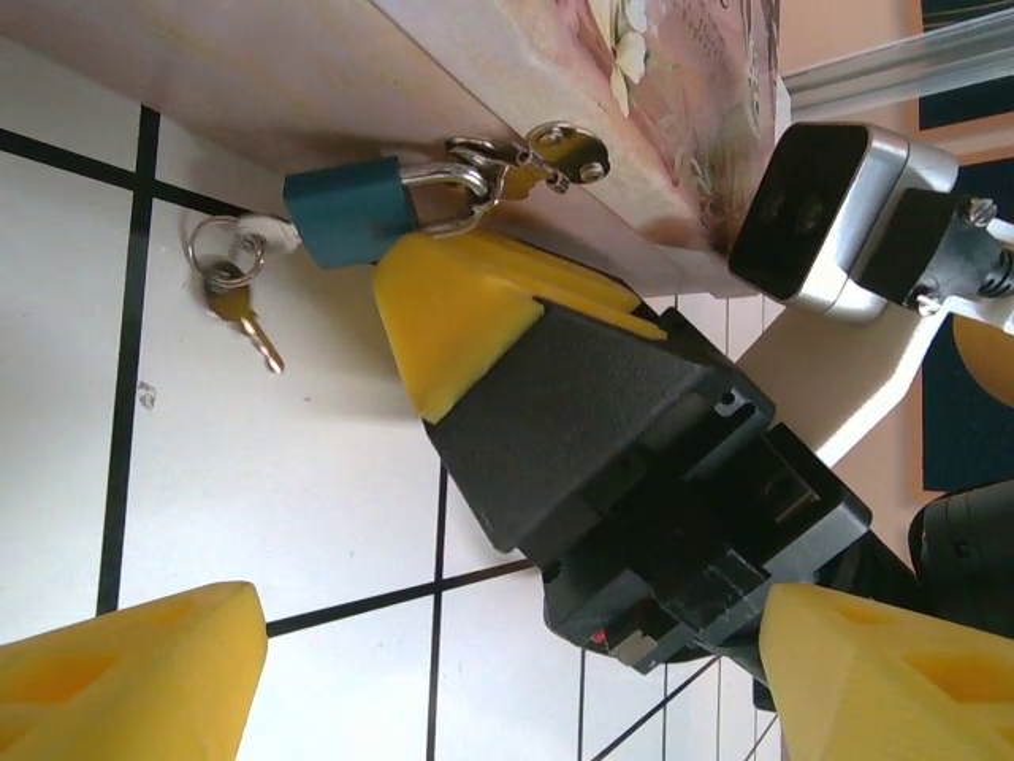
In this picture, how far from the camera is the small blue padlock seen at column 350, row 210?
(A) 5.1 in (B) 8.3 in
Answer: A
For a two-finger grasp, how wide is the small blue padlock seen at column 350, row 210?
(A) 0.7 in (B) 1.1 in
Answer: A
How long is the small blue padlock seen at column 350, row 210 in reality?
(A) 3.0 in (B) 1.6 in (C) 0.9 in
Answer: B
